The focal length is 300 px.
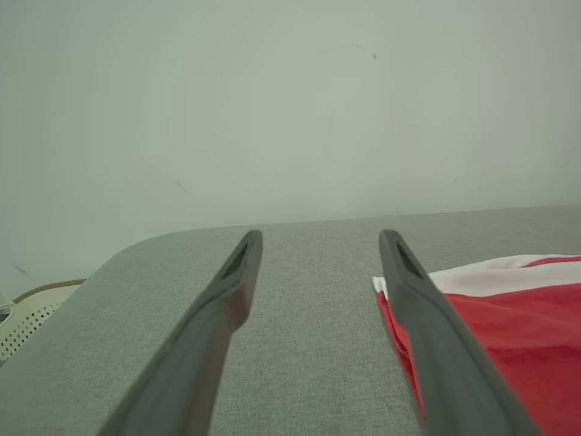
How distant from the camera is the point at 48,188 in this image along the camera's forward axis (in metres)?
0.628

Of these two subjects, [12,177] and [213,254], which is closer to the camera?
[213,254]

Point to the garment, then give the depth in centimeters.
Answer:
(564, 332), 18.9 centimeters

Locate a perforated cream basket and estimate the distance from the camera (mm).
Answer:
[20,321], 659 mm

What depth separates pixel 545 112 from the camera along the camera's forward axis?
50.6 centimetres

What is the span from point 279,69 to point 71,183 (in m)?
0.477

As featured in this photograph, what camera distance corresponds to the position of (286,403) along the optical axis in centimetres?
20.7

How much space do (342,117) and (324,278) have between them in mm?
339

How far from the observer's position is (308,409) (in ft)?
0.662

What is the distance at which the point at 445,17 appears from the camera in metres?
0.456

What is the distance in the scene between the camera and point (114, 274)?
404mm

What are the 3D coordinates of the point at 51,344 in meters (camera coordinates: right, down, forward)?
(-0.233, 0.124, 0.301)

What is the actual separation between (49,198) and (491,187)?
0.915 m

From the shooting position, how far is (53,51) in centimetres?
52.4

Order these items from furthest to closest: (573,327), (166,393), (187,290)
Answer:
(187,290)
(573,327)
(166,393)

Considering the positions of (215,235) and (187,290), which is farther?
(215,235)

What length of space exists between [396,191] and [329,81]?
251 mm

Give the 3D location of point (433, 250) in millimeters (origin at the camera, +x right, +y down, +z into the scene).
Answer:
(169, 39, 339)

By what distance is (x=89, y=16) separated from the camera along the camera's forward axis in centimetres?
49.8
